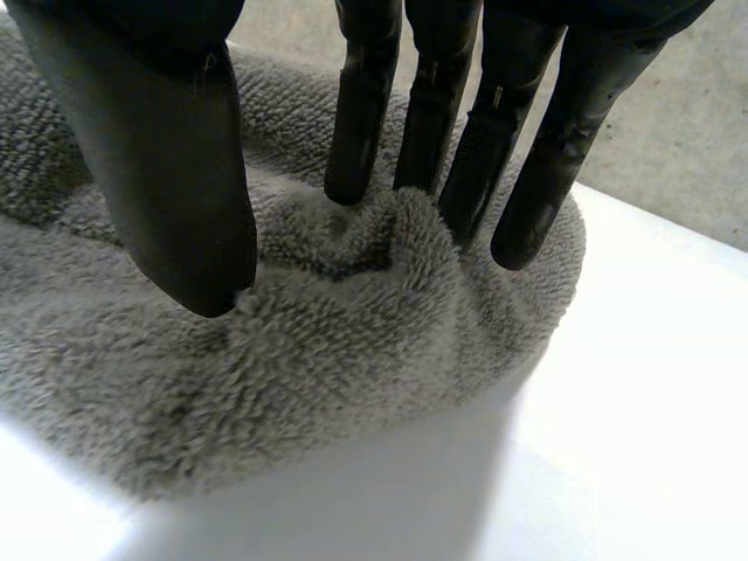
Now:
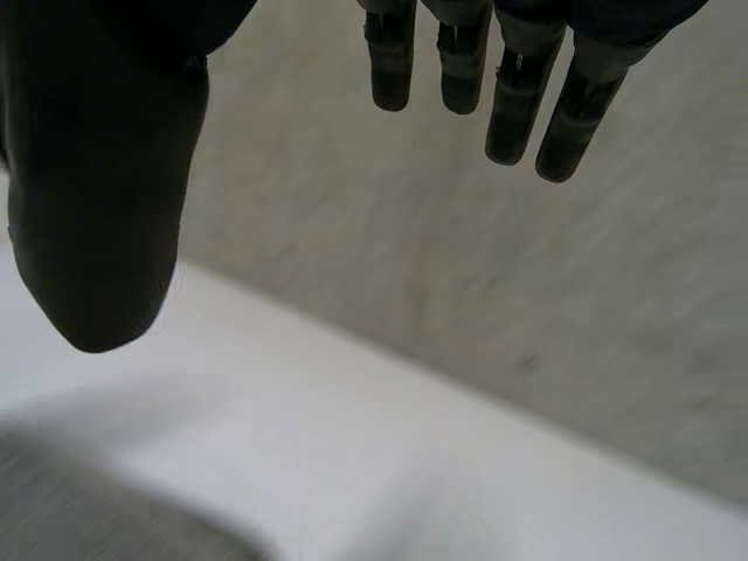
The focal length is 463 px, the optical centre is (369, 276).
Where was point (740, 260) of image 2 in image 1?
out of view
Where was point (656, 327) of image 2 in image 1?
out of view
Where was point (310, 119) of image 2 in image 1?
out of view
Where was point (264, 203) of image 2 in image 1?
out of view
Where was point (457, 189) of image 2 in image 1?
out of view
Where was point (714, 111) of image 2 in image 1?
out of view
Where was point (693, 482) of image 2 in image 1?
out of view
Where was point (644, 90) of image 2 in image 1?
out of view
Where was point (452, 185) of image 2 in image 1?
out of view
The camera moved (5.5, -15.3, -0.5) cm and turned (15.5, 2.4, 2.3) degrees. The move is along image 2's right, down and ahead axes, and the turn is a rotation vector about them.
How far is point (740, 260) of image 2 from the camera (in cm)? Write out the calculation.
Same point in image 1: out of view, so can't triangulate
Depth ~ 51.1 cm
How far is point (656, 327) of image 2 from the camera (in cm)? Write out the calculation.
Same point in image 1: out of view, so can't triangulate
Depth ~ 55.7 cm
